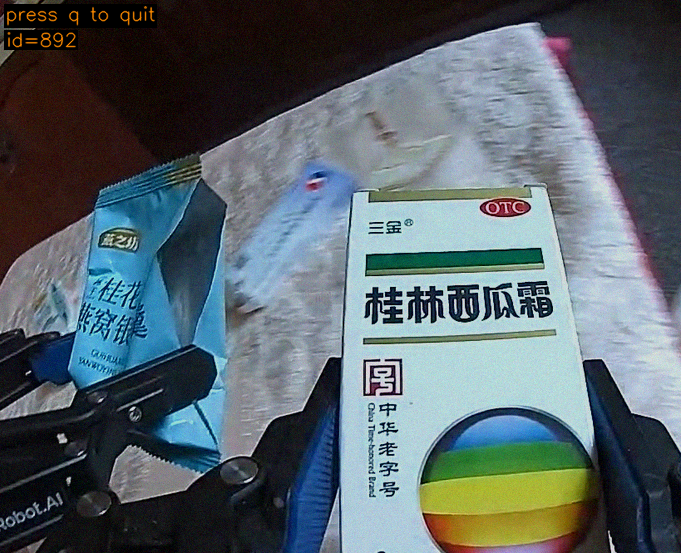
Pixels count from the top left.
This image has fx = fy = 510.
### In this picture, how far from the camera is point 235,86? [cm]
around 145.6 centimetres

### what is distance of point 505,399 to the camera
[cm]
around 9.6 centimetres

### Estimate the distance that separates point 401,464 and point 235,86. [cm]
around 152.4 centimetres

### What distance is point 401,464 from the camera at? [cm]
around 9.5 centimetres

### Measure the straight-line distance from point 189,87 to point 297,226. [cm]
around 128.6 centimetres

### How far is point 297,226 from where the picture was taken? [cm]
around 35.9 centimetres

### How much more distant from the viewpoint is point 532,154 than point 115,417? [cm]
around 18.1 centimetres

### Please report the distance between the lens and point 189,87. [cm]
around 144.5 centimetres

